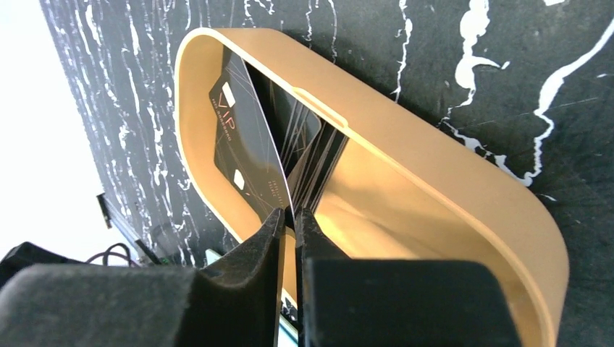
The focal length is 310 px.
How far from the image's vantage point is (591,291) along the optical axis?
0.10m

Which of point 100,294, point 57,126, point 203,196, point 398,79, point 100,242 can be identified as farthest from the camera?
point 100,242

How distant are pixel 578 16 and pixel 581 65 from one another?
0.042ft

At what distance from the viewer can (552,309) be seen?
74 mm

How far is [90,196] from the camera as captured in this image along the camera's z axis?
2.340 feet

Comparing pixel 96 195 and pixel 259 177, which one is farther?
pixel 96 195

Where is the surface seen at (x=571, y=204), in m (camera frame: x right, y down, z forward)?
(0.084, 0.009, 0.099)

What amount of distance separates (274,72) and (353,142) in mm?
52

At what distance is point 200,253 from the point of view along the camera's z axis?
0.37 meters

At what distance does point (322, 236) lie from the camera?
0.10 meters

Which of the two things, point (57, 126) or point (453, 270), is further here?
point (57, 126)

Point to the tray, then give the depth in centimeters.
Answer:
(449, 173), 9.0 centimeters

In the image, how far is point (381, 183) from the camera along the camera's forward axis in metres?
0.14

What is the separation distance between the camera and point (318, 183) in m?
0.16

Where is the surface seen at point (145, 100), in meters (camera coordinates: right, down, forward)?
(-0.171, -0.080, 0.328)

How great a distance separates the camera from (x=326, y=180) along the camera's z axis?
6.32 inches

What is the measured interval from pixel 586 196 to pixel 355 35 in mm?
100
